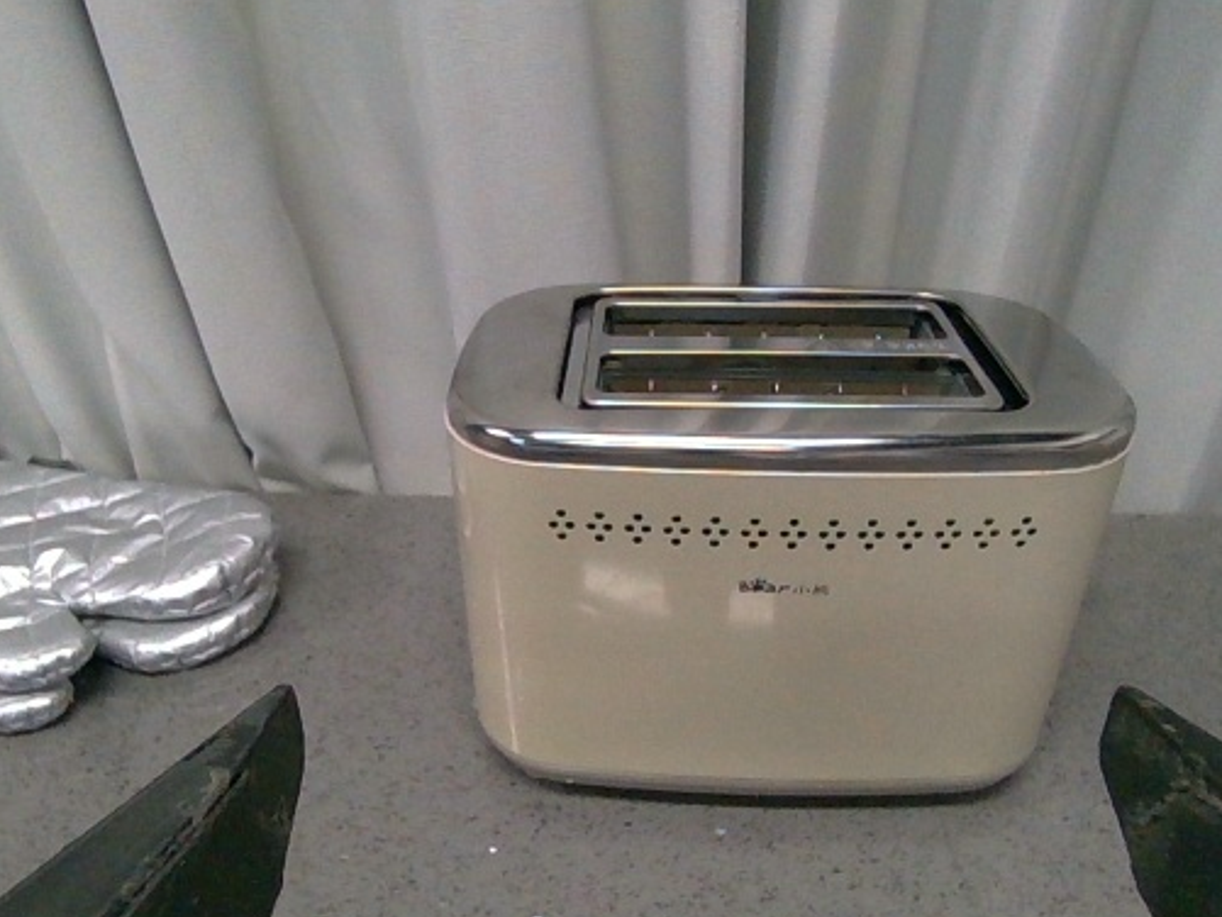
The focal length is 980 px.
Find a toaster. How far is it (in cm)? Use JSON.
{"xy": [784, 530], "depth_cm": 33.8}
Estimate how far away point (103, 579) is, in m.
0.494
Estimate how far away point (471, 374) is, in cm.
36.7
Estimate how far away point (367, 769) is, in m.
0.435
